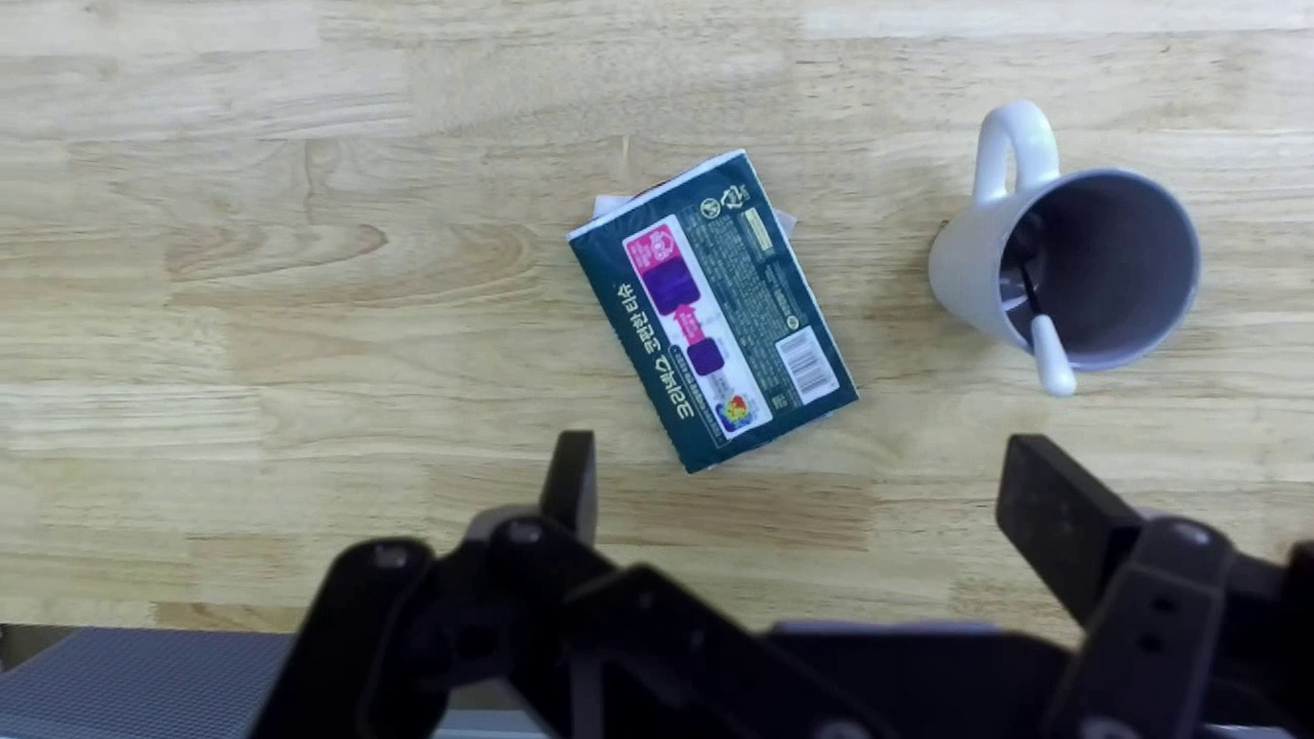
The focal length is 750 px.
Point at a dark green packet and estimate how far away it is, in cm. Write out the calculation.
Position in the image: (709, 309)
Edges: (656, 187), (775, 438)
Span in pixels = √((775 − 656)² + (438 − 187)²) = 278 px
Physical span ≈ 15.9 cm
Depth = focal length × physical span ÷ span in pixels = 750 × 15.9 ÷ 278 = 42.9 cm
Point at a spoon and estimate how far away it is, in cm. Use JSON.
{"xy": [1052, 355], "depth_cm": 29.9}
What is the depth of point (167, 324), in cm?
48.3
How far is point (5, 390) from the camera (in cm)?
49.9
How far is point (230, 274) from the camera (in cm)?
47.5
